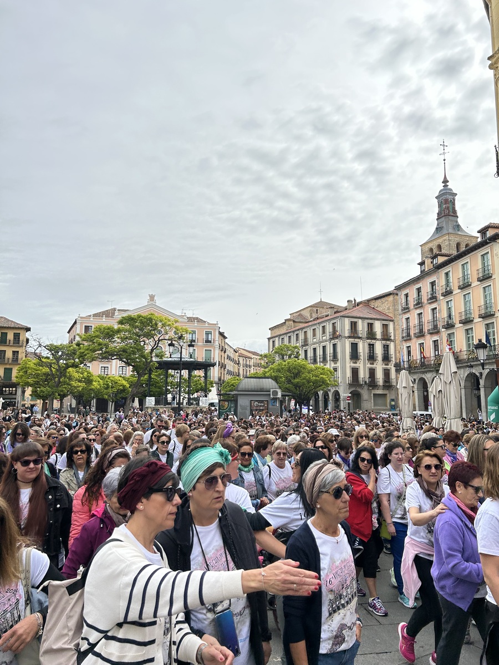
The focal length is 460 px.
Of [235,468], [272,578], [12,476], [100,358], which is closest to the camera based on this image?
[272,578]

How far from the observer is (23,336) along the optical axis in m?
66.9

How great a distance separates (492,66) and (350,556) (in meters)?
23.2

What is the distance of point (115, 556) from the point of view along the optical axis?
1.73 m

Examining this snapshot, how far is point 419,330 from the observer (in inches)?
1769

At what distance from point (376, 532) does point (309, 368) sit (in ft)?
166

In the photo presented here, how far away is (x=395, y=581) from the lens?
18.2 ft

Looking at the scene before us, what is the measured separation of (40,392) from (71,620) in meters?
44.0

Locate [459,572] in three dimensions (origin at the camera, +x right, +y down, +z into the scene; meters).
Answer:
(1.36, 1.55, 3.00)

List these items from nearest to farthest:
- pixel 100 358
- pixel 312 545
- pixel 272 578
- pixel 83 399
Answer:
pixel 272 578 → pixel 312 545 → pixel 100 358 → pixel 83 399

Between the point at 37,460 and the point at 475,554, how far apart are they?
332cm

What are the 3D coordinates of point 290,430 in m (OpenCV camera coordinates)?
(1.17, 2.80, 13.30)

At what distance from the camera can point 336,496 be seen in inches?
102

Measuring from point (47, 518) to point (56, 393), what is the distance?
40564 millimetres

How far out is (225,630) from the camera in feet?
7.37

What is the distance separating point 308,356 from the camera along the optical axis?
6694 centimetres

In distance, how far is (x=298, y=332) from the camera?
230 feet

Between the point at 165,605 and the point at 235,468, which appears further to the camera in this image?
the point at 235,468

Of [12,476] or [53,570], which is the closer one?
[53,570]

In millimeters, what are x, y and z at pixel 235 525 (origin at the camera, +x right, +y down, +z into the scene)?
(-80, 1100, 2645)

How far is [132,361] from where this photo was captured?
43.1 m

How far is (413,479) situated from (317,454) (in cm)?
238

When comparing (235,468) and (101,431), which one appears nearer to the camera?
(235,468)
